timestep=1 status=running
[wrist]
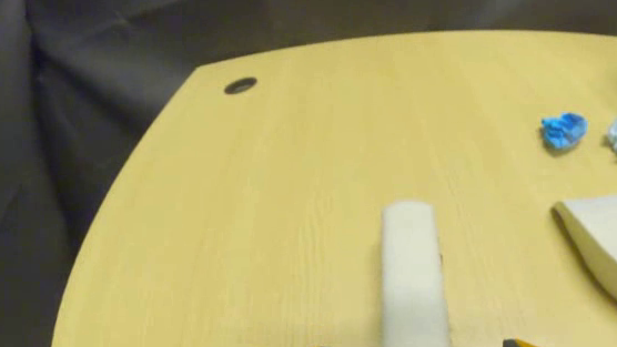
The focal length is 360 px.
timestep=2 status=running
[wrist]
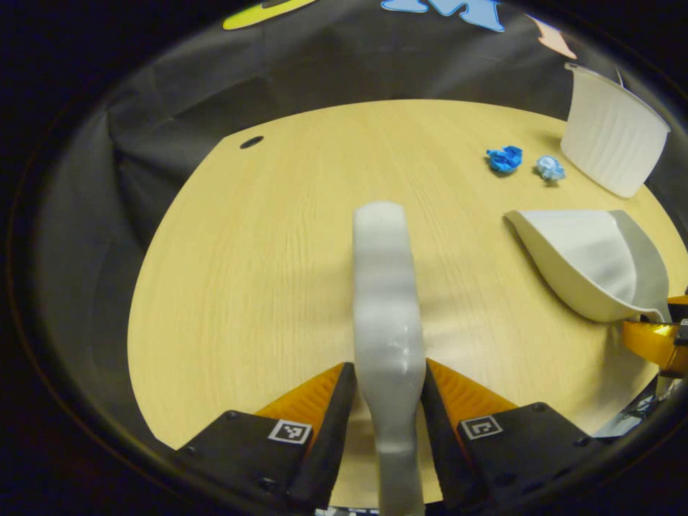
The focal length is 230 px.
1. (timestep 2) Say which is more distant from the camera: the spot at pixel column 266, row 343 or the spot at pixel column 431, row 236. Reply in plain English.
That's the spot at pixel column 431, row 236.
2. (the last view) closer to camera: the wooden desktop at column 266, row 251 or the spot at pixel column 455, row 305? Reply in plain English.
The spot at pixel column 455, row 305 sits closer.
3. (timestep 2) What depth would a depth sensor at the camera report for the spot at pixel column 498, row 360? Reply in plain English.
The spot at pixel column 498, row 360 sits about 12.7 cm away.
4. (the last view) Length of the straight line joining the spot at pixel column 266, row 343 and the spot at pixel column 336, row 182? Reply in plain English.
It's about 21.5 cm.
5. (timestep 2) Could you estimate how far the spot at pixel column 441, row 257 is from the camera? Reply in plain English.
Roughly 18.7 cm.
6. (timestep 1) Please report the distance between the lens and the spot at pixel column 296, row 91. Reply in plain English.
51.0 cm.
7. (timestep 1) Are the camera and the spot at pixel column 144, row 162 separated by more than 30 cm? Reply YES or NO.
YES
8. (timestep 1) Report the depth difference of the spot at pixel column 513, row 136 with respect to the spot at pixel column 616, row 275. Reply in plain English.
17.4 cm more distance.
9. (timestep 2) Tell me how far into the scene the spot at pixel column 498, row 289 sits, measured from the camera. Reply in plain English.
It's roughly 16.0 cm from the lens.
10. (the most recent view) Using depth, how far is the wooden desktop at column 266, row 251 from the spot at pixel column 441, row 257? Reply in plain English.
approx 17.2 cm
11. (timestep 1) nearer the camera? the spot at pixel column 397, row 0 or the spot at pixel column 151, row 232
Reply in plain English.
The spot at pixel column 151, row 232 sits closer.
